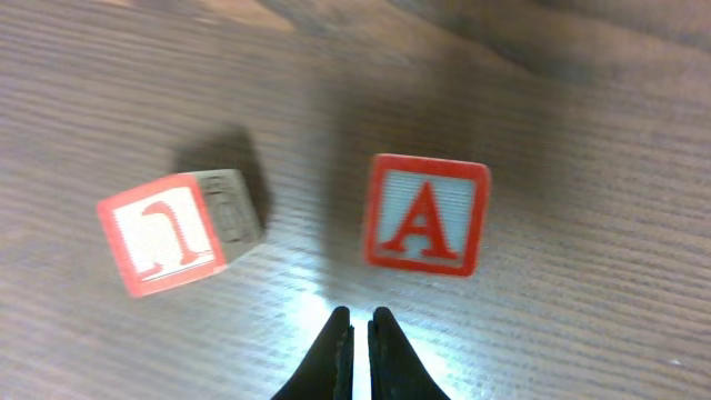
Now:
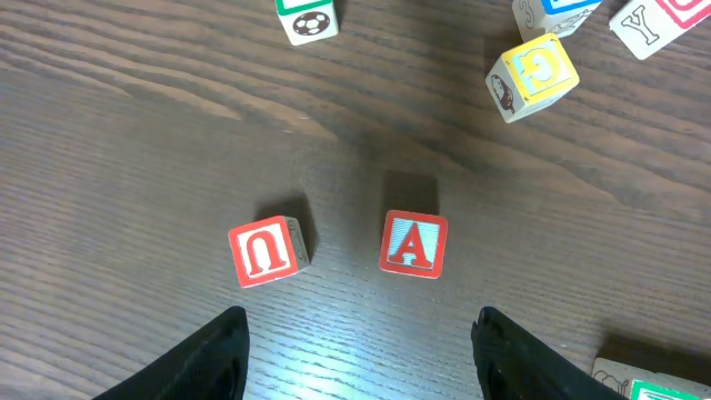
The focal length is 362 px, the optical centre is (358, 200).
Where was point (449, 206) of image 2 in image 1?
[489, 138]
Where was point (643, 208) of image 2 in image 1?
out of view
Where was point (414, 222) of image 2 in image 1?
[426, 178]
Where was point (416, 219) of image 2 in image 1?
[428, 171]
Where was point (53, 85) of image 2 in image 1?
out of view
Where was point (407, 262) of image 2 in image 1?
[413, 252]
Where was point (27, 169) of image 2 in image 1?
out of view
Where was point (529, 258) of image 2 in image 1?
[627, 223]
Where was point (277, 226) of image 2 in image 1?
[184, 191]
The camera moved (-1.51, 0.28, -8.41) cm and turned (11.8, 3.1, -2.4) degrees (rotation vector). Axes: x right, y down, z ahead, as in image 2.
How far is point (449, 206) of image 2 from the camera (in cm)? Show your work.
Same point in image 1: (489, 138)
Lens distortion: small
Corrected for the turn = (489, 138) rotated by (-11.8, -3.1, 2.4) degrees = (467, 219)
Parallax in x = 467 - 449 = 18 px
Pixels from centre = 467 - 358 = 109 px
Depth = (focal length · move right - pixels from centre · move ahead) / parallax = (362 · (-1.51) - 109 · (-8.41)) / 18 = (-546.62 - (-916.69)) / 18 = 370.07 / 18 = 20.6 cm
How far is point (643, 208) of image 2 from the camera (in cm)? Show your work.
Same point in image 1: out of view, so can't triangulate
Depth ≈ 19.8 cm
